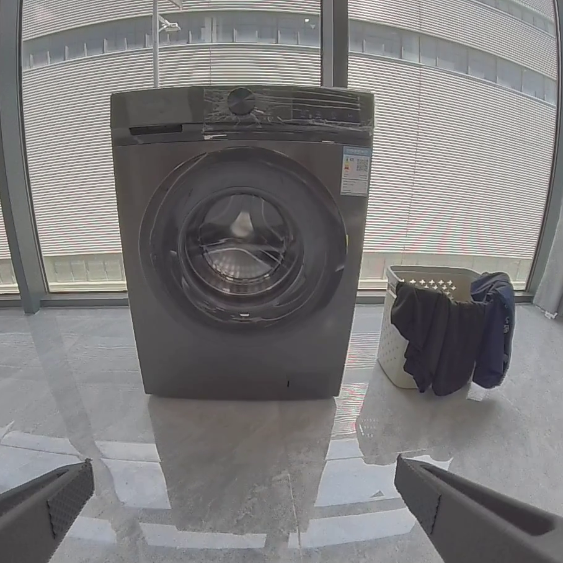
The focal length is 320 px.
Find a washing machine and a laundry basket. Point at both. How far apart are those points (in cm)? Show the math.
Washing machine: pixel (243, 186), depth ≈ 68.1 cm
Laundry basket: pixel (454, 283), depth ≈ 105.8 cm
Offset in the image plane ≈ 81.2 cm
Depth offset = 105.8 - 68.1 = 37.7 cm
Total distance = √(offset in the image plane² + depth offset²) = √(81.2² + 37.7²) = 89.5 cm
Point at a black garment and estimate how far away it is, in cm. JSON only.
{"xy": [442, 329], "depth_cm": 81.8}
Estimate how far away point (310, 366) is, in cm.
88.9
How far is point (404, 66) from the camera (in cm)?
119.0
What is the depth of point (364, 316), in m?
1.48
